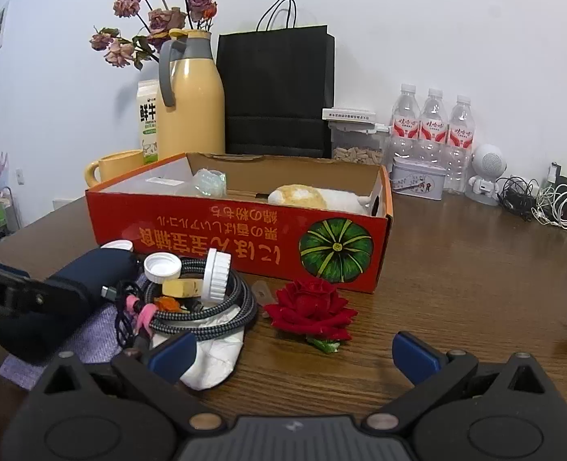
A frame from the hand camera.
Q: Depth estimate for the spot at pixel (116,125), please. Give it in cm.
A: Roughly 85.3cm.
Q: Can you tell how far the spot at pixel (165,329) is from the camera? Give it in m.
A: It's roughly 0.172m from the lens.
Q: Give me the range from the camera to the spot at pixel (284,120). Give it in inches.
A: About 23.2in.
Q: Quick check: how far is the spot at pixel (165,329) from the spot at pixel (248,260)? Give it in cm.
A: About 10.9cm.
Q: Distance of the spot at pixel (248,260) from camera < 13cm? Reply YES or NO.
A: NO
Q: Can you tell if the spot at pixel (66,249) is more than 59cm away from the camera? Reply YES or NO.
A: NO
